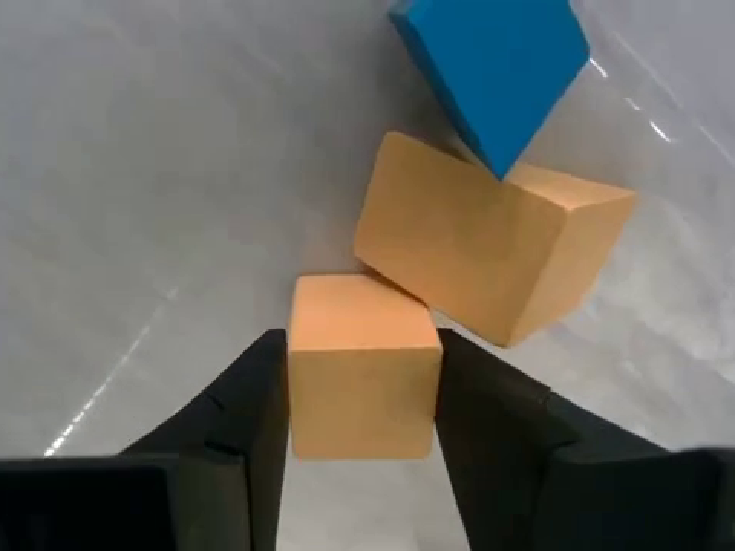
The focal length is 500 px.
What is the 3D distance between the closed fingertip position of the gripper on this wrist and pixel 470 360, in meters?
0.03

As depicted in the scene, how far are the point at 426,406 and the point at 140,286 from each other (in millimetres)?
79

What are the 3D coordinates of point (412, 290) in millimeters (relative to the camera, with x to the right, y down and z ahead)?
(10, 3, 113)

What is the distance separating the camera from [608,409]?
0.488 ft

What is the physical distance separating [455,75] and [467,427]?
0.194ft

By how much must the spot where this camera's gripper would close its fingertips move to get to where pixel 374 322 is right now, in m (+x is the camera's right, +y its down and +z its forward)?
(0.001, -0.008, -0.005)

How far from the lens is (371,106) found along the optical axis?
107 mm

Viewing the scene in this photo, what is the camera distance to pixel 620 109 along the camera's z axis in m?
0.11

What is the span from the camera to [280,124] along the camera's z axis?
108 millimetres

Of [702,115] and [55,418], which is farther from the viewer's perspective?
[55,418]

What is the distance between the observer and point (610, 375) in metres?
0.14

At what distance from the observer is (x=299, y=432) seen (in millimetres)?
103

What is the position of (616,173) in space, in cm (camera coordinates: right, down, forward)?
(5.5, -2.3, 11.6)

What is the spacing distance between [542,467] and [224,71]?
0.09 metres

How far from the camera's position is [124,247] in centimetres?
12.1

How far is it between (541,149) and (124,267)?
104 millimetres

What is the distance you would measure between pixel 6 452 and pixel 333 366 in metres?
0.13

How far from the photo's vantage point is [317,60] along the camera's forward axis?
10.3 centimetres

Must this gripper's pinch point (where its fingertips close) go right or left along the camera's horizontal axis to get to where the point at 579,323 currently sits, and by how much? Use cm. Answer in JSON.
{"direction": "right", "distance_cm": 5.4}

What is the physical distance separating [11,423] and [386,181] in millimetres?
141

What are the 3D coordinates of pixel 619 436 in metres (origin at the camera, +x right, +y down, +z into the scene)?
(0.032, 0.021, 0.068)

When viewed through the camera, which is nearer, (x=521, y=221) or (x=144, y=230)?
(x=521, y=221)

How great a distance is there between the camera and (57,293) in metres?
0.13

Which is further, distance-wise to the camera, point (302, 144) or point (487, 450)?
point (302, 144)

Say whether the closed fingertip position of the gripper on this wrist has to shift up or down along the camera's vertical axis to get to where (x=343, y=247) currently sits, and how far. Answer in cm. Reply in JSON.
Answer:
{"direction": "up", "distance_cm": 2.5}

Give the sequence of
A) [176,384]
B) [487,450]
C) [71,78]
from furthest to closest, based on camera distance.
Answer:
1. [176,384]
2. [71,78]
3. [487,450]

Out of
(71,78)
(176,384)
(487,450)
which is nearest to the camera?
(487,450)
